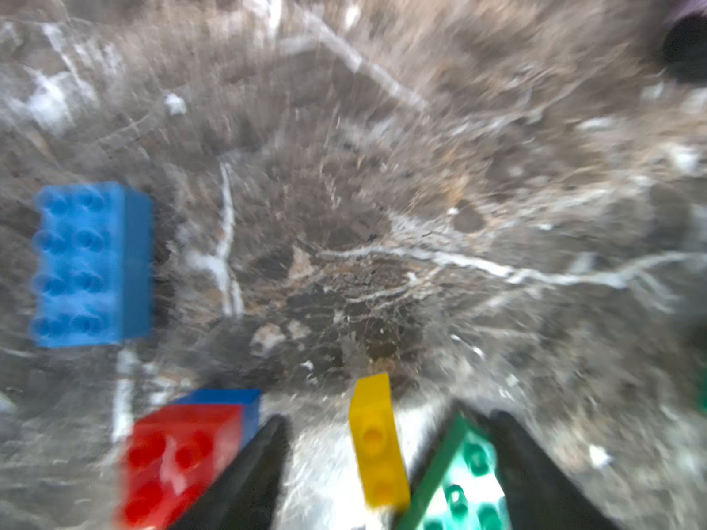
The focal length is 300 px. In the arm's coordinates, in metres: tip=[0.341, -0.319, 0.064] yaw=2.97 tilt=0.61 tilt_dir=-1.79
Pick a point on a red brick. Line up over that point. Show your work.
Red brick: at (175, 449)
Spot straight below the gripper: (385, 414)
Gap right in the picture ≈ -0.072 m
Gap up in the picture ≈ -0.010 m
Picture right, in the arm's axes = (cos(yaw), sin(yaw)) = (cos(2.97), sin(2.97)) = (-0.985, 0.171)
Picture up, in the arm's axes = (-sin(yaw), cos(yaw)) = (-0.171, -0.985)
Move = gap right * picture right + gap up * picture up = -0.072 * (-0.985, 0.171) + (-0.010) * (-0.171, -0.985) = (0.073, -0.002) m
Target = tip + move = (0.341, -0.319) + (0.073, -0.002) = (0.414, -0.321) m
Length of the move = sqrt(0.073^2 + (-0.002)^2) = 0.073 m
Lined up before moving (within 0.02 m)? 0.073 >= 0.02, so no
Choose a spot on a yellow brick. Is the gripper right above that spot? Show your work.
Yellow brick: at (376, 441)
Spot straight below the gripper: (385, 414)
Gap right in the picture ≈ -0.004 m
Gap up in the picture ≈ -0.009 m
Picture right, in the arm's axes = (cos(yaw), sin(yaw)) = (cos(2.97), sin(2.97)) = (-0.985, 0.171)
Picture up, in the arm's axes = (-sin(yaw), cos(yaw)) = (-0.171, -0.985)
Move = gap right * picture right + gap up * picture up = -0.004 * (-0.985, 0.171) + (-0.009) * (-0.171, -0.985) = (0.005, 0.008) m
Target = tip + move = (0.341, -0.319) + (0.005, 0.008) = (0.346, -0.311) m
Length of the move = sqrt(0.005^2 + 0.008^2) = 0.009 m
Lined up (within 0.02 m)? 0.009 < 0.02, so yes
